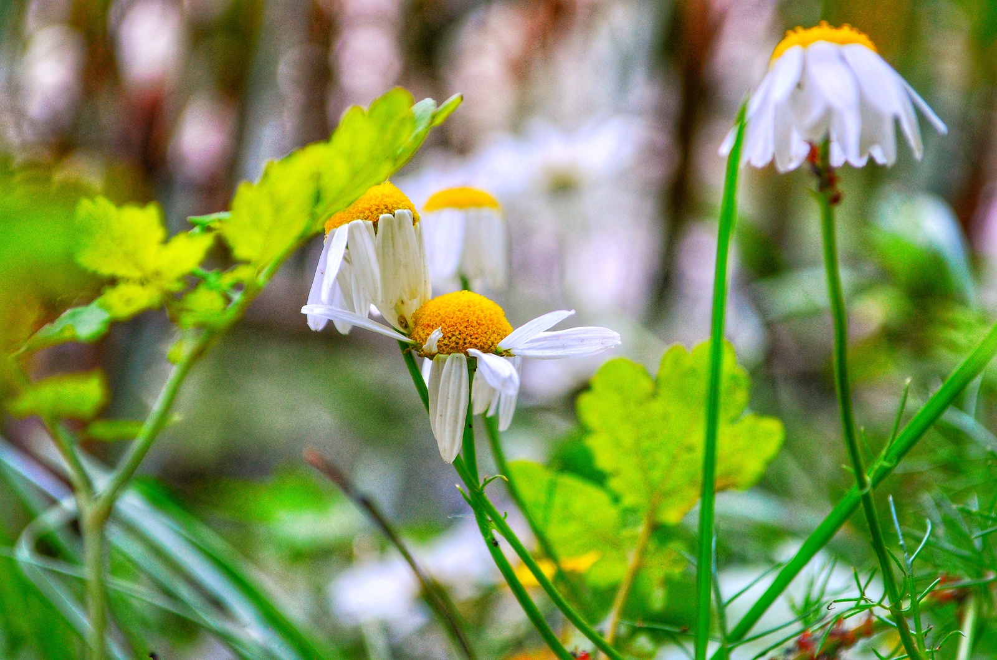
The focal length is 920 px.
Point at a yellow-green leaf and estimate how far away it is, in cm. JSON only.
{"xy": [673, 430], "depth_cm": 8.2}
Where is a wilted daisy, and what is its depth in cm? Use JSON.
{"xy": [481, 342], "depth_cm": 6.6}
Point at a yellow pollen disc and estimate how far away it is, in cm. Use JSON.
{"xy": [461, 323], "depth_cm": 6.6}
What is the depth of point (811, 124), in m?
0.066
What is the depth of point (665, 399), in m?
0.082
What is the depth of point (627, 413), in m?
0.082
